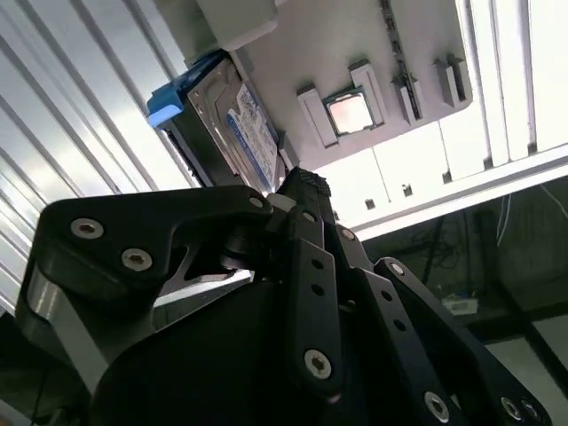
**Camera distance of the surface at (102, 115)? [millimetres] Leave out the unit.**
328

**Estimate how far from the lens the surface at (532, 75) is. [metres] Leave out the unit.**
0.298

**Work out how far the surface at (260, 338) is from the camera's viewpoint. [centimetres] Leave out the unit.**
7.3

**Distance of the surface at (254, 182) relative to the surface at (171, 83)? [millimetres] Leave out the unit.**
68

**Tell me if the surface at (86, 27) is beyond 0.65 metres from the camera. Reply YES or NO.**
NO

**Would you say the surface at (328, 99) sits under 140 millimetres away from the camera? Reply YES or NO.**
NO

